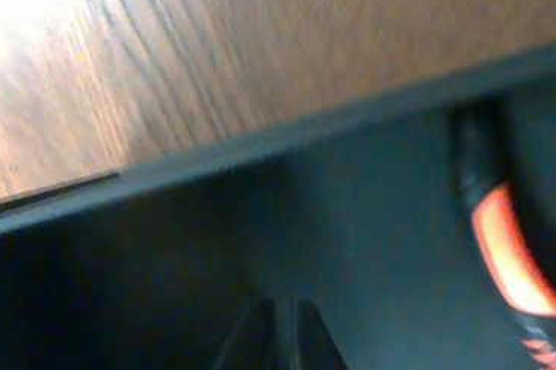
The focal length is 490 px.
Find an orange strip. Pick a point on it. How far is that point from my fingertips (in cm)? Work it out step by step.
Where the fingertips would meet: pixel (280, 323), depth ≈ 9.5 cm
Orange strip: pixel (529, 293), depth ≈ 14.0 cm
Ahead = object depth - fingertip depth = 14.0 - 9.5 = 4.5 cm
Right of the fingertips ≈ 7.1 cm
Down from the fingertips ≈ 0.8 cm
Straight-line distance = √(ahead² + right² + down²) = √(4.5² + 7.1² + 0.8²) = 8.4 cm
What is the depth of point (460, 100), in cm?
14.3
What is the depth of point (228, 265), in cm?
16.7
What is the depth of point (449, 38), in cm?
14.5
